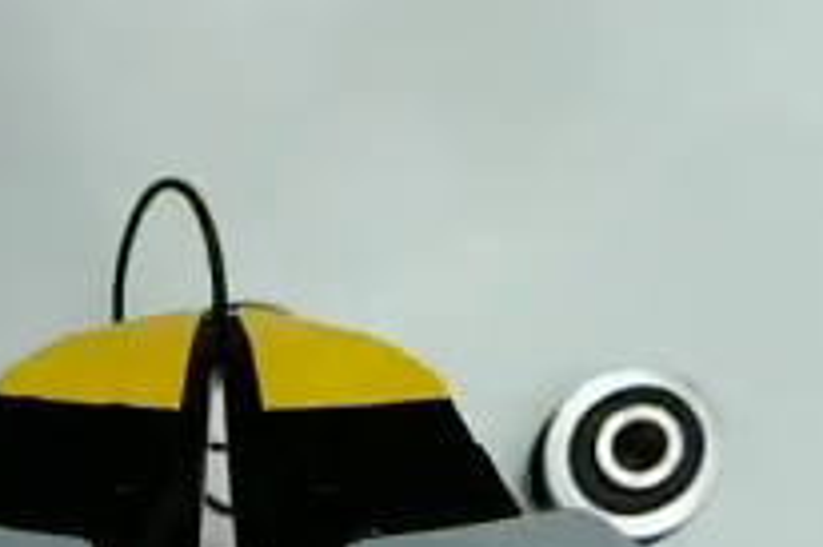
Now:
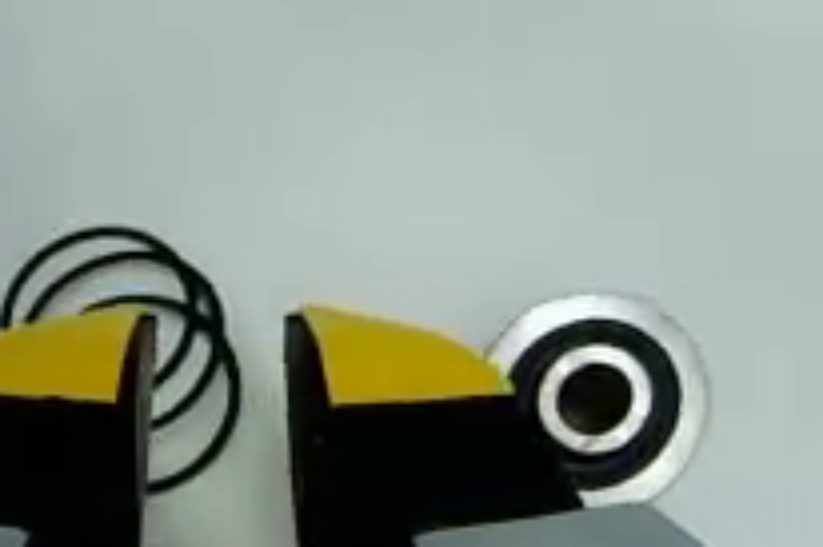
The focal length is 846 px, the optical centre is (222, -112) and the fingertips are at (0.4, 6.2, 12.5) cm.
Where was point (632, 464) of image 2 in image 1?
[659, 501]
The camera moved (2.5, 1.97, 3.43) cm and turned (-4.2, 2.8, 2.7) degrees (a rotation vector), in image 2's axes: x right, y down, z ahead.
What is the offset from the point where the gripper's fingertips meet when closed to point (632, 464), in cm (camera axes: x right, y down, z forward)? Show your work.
In image 1: (659, 501)
Lens distortion: too large to triangulate
Depth by eye ~ 10.0 cm
Right of the camera ~ 6.5 cm
Down from the camera ~ 9.2 cm
From the fingertips = (right, down, depth) - fingertips = (6.5, 9.2, 10.0) - (0.4, 6.2, 12.5) = (6.1, 3.0, -2.5) cm
Would the fingertips close on that exact spot? no
